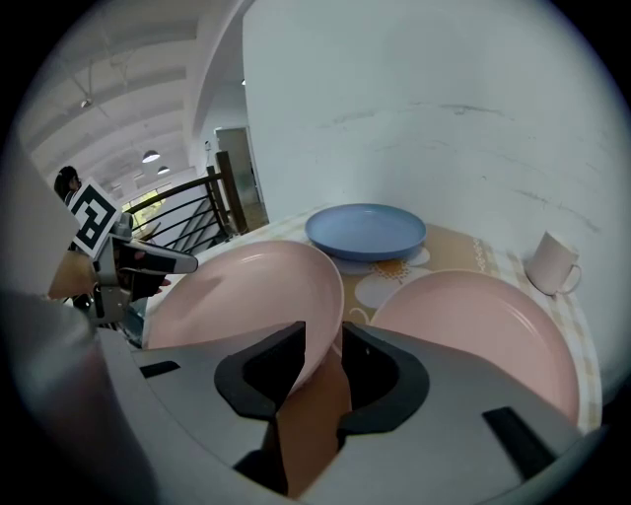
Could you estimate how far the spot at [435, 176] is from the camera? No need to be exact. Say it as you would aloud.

twenty-eight centimetres

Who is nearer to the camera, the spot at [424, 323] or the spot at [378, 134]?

the spot at [424, 323]

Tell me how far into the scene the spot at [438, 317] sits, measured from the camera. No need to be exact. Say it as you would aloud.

thirteen centimetres

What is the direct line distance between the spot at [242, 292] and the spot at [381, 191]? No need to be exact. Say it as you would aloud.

forty-one centimetres

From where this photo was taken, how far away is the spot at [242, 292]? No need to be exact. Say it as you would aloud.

seventeen centimetres

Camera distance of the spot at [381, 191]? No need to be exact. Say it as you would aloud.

thirty-nine centimetres

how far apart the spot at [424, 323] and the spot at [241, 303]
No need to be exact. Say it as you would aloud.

twenty centimetres

